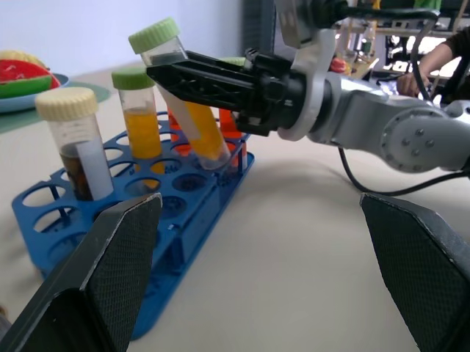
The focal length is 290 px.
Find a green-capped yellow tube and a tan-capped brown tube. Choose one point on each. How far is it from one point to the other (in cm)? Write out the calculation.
Green-capped yellow tube: pixel (140, 121), depth ≈ 24.8 cm
Tan-capped brown tube: pixel (67, 143), depth ≈ 18.4 cm
Difference in the image plane ≈ 3.7 cm
Depth difference = 24.8 - 18.4 = 6.4 cm
Straight-line distance = √(difference in the image plane² + depth difference²) = √(3.7² + 6.4²) = 7.4 cm
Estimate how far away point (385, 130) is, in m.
0.23
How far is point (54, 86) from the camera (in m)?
0.50
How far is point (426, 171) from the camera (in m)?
0.24
